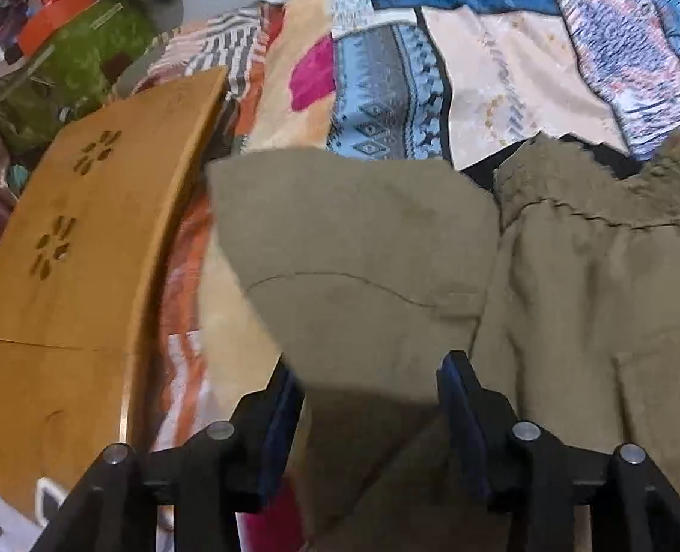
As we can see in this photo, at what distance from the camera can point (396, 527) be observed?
0.096 metres

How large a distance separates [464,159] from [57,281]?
36.7 cm

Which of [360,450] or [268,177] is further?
[268,177]

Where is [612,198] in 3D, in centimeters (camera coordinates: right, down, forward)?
(13.0, -3.7, 13.9)

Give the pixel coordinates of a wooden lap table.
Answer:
(72,266)

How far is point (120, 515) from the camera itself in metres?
0.050

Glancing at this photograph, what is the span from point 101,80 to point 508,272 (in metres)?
1.183

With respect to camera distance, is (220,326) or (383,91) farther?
(383,91)

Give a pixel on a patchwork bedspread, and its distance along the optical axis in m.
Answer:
(492, 50), 0.268 m

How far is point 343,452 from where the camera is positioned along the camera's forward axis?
0.107 meters

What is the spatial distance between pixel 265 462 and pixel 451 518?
6.3 centimetres

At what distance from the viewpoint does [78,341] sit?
0.238 metres

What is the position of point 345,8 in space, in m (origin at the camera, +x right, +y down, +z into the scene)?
(-0.001, -0.282, 0.316)

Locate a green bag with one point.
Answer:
(66, 62)

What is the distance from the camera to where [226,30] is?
1.719ft

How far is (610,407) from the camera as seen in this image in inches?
3.68

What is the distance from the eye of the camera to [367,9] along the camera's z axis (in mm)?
299

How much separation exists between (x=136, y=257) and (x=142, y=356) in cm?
8.0

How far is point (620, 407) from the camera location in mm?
92

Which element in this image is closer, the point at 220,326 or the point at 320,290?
the point at 320,290
